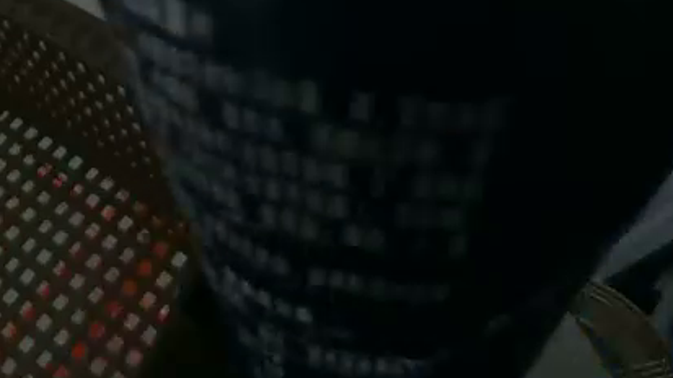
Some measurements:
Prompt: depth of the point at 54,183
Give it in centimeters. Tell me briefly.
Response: Looking through the camera, the point at 54,183 is about 26.2 centimeters away.

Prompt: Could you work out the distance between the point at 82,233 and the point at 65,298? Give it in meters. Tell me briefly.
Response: The Euclidean distance from the point at 82,233 to the point at 65,298 measures 0.032 meters.

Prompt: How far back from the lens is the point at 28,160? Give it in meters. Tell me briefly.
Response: In this image, the depth of the point at 28,160 is roughly 0.267 meters.

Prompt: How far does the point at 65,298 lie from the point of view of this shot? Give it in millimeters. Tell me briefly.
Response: Relative to the camera, the point at 65,298 sits at a depth of 240 millimeters.

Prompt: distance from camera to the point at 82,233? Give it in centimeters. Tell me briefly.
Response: The z-distance from the camera to the point at 82,233 is 25.1 centimeters.

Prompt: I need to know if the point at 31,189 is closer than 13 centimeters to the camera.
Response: No

